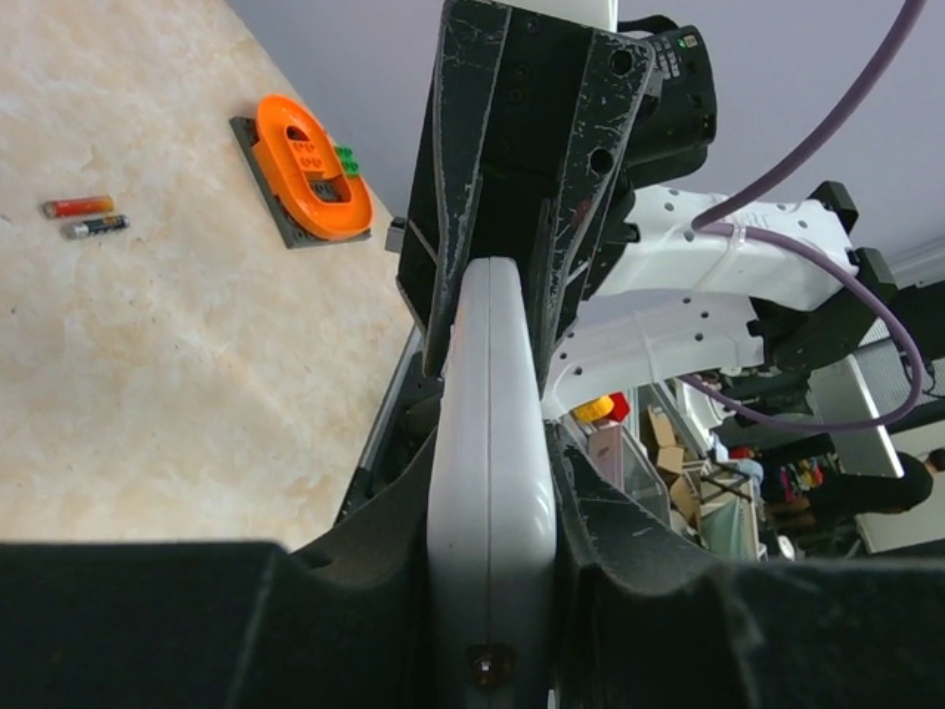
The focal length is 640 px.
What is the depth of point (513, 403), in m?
0.108
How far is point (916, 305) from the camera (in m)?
0.908
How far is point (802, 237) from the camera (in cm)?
42.4
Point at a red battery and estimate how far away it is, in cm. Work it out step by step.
Position in the image: (92, 206)
Endpoints: (45, 210), (112, 203)
Span in the image = √((112 − 45)² + (210 − 203)²) = 67 px
True span ≈ 4.2 cm
Distance from the camera = focal length × true span ÷ span in the image = 640 × 4.2 ÷ 67 = 40.1 cm
